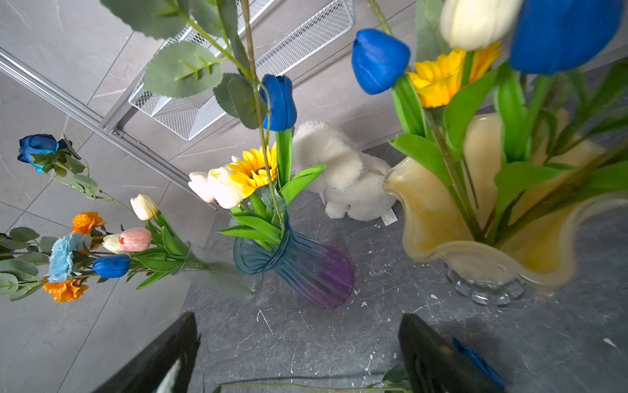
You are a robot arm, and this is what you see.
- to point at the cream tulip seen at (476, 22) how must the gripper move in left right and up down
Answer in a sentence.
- To center the cream tulip seen at (476, 22) on the tool axis, the gripper moves 3.3 inches right and 4.4 inches up.
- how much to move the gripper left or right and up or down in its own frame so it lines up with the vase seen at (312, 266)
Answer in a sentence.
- In the gripper's frame, pointing the fingers straight at the vase seen at (312, 266) calls for a shift of 0.5 inches right and 6.1 inches down.
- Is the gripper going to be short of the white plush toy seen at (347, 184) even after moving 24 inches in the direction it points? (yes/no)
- no
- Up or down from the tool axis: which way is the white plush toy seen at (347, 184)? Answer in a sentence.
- For pointing at the white plush toy seen at (347, 184), the required vertical shift in the tool frame is down.
